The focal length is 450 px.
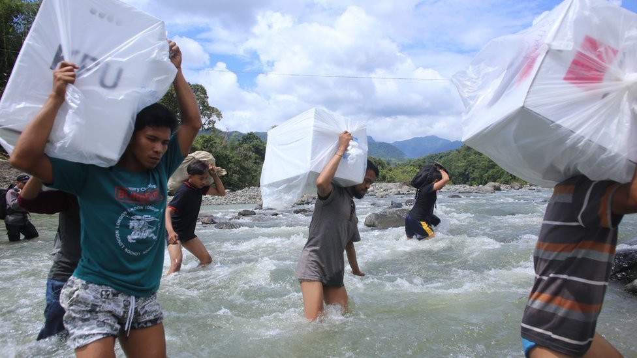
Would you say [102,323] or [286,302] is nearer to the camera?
[102,323]

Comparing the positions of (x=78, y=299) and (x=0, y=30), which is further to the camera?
(x=0, y=30)

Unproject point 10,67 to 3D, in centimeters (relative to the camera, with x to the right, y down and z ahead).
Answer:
(-1601, -581, 2364)

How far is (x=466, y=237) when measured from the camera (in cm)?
1012

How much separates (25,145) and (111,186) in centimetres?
40

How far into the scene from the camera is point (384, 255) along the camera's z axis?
327 inches

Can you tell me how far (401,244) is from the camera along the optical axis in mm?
8922

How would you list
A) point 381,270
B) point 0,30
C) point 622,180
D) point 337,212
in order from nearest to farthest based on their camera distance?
point 622,180 → point 337,212 → point 381,270 → point 0,30

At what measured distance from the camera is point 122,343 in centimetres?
220

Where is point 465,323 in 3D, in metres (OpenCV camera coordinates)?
(1.40, 1.37, 4.31)

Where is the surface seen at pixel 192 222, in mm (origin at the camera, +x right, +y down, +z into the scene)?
(-1621, 553, 5832)

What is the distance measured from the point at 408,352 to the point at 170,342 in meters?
2.03

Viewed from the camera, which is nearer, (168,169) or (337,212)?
(168,169)

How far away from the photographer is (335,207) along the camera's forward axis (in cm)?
358

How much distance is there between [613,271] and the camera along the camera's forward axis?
586 cm

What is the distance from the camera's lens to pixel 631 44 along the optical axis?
1.85m

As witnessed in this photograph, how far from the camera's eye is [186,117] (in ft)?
8.41

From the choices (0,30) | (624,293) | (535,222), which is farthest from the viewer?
(0,30)

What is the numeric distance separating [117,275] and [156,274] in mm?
235

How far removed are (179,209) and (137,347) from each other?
3.61 m

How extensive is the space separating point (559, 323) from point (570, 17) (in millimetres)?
1284

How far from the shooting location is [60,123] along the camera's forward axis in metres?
1.91

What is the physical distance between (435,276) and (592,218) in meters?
4.93
